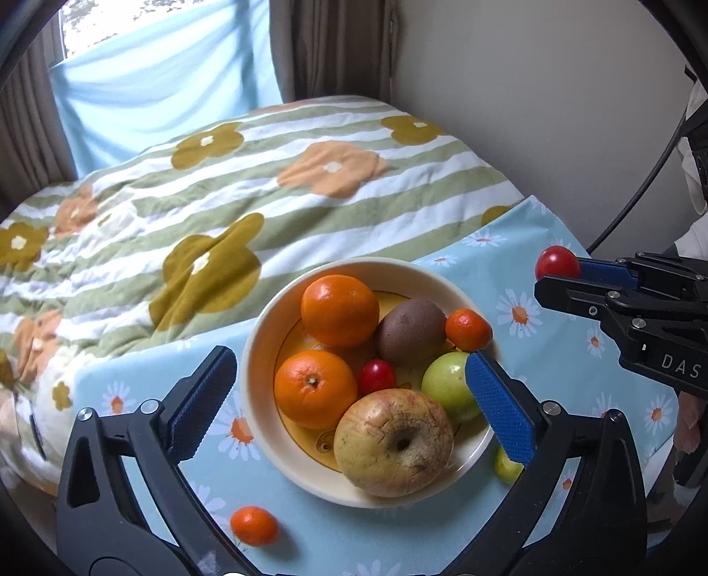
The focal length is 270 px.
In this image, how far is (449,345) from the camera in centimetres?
20.3

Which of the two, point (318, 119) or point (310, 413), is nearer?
point (310, 413)

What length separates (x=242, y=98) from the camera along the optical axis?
107.6 cm

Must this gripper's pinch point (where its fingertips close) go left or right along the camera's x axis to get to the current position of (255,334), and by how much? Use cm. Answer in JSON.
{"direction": "left", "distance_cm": 7.3}

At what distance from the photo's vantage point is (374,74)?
1.110m

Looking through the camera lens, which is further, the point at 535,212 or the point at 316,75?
the point at 316,75

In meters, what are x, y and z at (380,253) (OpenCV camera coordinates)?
(0.055, -0.035, 0.536)

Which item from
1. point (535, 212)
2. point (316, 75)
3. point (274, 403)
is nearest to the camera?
point (274, 403)

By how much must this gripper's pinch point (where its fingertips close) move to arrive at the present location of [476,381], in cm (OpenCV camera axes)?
(5.2, 1.1, -3.2)

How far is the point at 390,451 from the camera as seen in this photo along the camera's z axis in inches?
4.82

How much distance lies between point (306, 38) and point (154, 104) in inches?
29.89

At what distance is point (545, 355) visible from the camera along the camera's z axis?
0.729 ft

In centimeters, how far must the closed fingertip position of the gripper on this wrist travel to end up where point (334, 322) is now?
5.9

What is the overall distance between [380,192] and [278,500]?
24.41 inches

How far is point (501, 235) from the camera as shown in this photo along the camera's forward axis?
339mm

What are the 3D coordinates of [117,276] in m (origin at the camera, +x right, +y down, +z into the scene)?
(-0.553, 0.013, 0.467)

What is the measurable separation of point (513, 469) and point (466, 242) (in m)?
0.283

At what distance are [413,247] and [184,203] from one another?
584 millimetres

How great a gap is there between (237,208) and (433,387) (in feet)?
1.912

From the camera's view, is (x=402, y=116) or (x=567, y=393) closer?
(x=567, y=393)

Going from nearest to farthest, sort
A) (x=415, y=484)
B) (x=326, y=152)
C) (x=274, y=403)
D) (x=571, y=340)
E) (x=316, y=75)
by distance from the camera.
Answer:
(x=415, y=484), (x=274, y=403), (x=571, y=340), (x=326, y=152), (x=316, y=75)

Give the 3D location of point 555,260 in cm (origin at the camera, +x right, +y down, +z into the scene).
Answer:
(11.5, -0.6, 12.3)

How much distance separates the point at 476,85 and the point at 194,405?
3.652 ft

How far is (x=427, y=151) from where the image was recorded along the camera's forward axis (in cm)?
73.8

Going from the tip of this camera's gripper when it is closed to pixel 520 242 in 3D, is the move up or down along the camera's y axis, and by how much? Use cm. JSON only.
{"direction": "up", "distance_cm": 7.3}

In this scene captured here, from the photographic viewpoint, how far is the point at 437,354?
202 millimetres

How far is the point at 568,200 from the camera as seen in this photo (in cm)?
64.1
